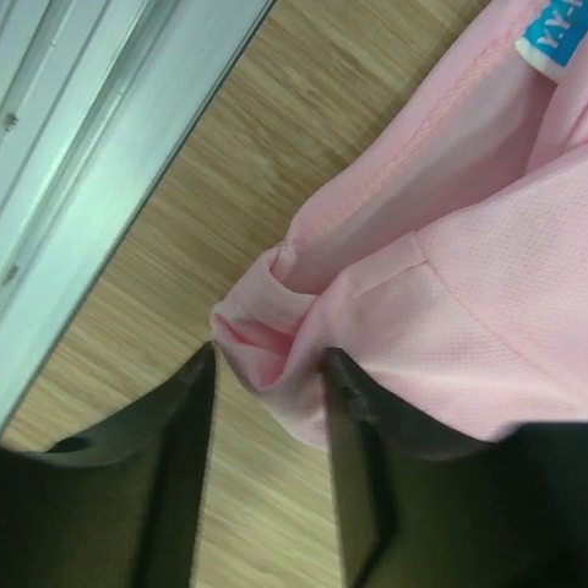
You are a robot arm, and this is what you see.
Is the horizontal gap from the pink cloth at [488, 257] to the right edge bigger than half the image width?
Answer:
no
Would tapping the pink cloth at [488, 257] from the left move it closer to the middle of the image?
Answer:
no
